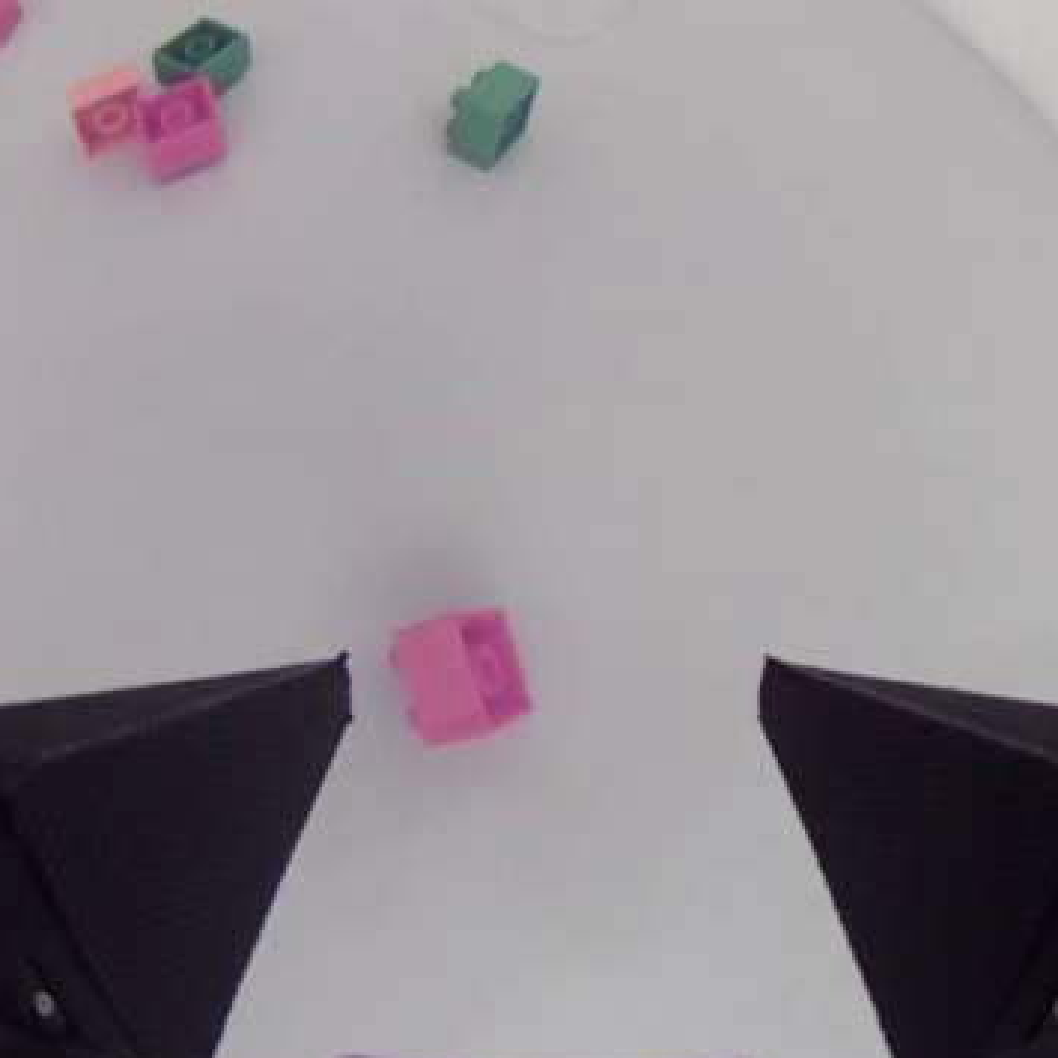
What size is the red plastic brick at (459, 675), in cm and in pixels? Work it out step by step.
Actual size ≈ 3.2 cm
Endpoints: (442, 615), (477, 738)
Size in the image = √((477 − 442)² + (738 − 615)²) = 128 px
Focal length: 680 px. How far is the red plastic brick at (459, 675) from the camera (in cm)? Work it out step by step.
Depth = focal length × actual size ÷ size in the image = 680 × 3.2 ÷ 128 = 17.0 cm
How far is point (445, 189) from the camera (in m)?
0.24
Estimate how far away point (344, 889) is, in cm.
16.6
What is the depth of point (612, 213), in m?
0.25
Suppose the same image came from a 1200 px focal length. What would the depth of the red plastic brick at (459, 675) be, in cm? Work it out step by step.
Depth = focal length × actual size ÷ size in the image = 1200 × 3.2 ÷ 128 = 30.0 cm
